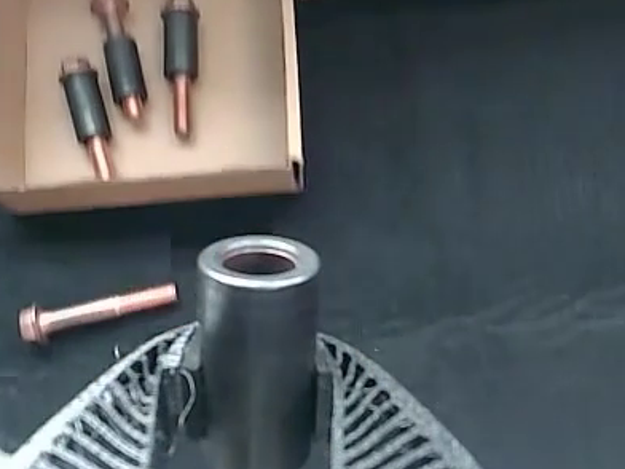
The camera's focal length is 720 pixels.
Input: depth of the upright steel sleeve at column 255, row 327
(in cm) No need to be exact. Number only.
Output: 11
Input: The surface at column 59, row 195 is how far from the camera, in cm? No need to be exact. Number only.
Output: 35
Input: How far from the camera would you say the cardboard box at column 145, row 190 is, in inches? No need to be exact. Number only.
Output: 14
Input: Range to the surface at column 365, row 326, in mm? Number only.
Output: 351
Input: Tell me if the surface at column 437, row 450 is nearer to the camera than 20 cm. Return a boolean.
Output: true
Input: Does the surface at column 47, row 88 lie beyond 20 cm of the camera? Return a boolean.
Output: true
